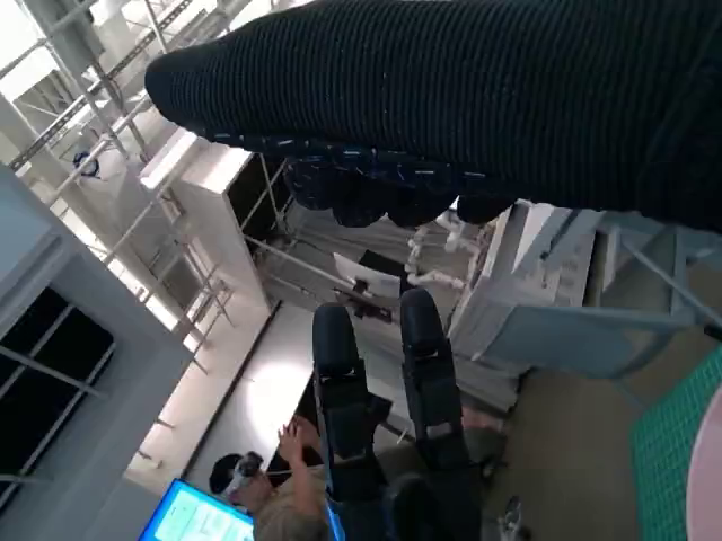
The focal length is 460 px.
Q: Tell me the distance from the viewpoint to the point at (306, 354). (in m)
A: 4.4
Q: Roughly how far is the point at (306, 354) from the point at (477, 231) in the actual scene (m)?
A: 2.0
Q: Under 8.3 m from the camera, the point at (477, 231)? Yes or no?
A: yes
